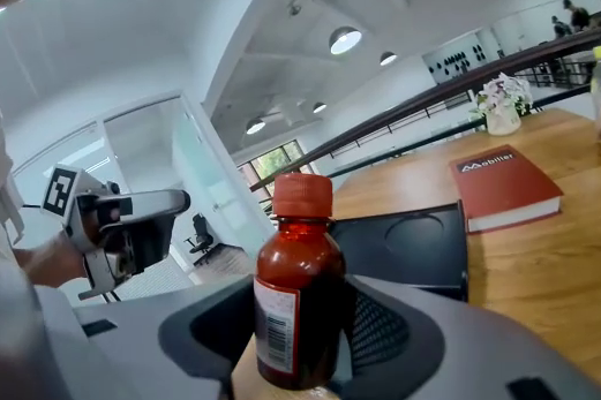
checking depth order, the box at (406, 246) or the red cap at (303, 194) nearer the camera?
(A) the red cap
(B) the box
(A)
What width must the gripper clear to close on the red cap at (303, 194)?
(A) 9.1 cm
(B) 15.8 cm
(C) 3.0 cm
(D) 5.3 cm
(C)
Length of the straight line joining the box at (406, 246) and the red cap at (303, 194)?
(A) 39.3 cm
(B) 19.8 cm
(B)
